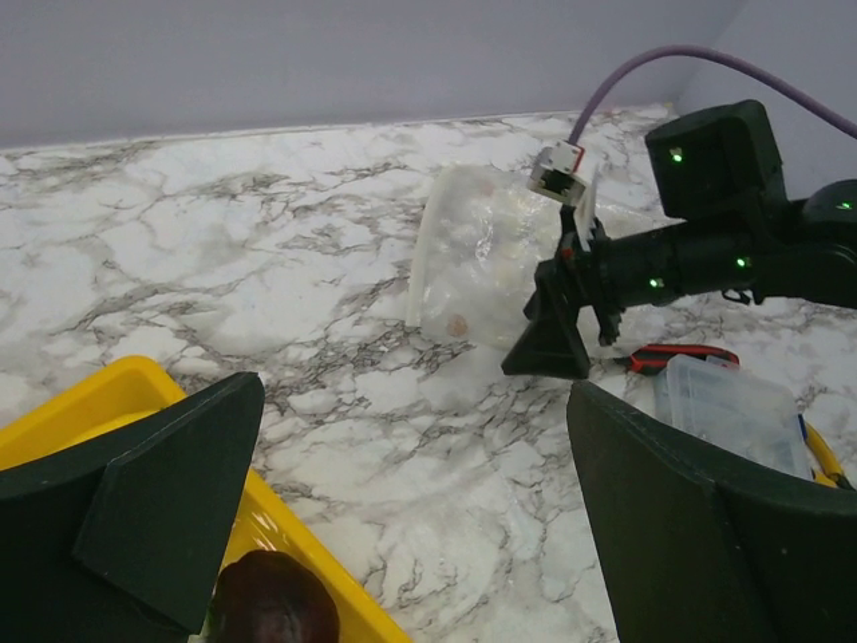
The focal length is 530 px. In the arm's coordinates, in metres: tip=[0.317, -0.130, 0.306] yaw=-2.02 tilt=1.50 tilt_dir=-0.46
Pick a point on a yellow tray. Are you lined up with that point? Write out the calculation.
Yellow tray: at (131, 389)
Going straight down, the gripper lands at: (336, 561)
Gap right in the image ≈ -0.154 m
Gap up in the image ≈ 0.105 m
Image right, in the arm's axes = (cos(yaw), sin(yaw)) = (cos(-2.02), sin(-2.02)) = (-0.434, -0.901)
Image up, in the arm's axes = (-sin(yaw), cos(yaw)) = (0.901, -0.434)
Move = gap right × image right + gap up × image up = -0.154 × (-0.434, -0.901) + 0.105 × (0.901, -0.434) = (0.161, 0.093) m
Goal = tip + move = (0.317, -0.130) + (0.161, 0.093) = (0.478, -0.037) m
Distance to move = √(0.161² + 0.093²) = 0.186 m
Lined up (within 0.02 m)? 0.186 ≥ 0.02, so no
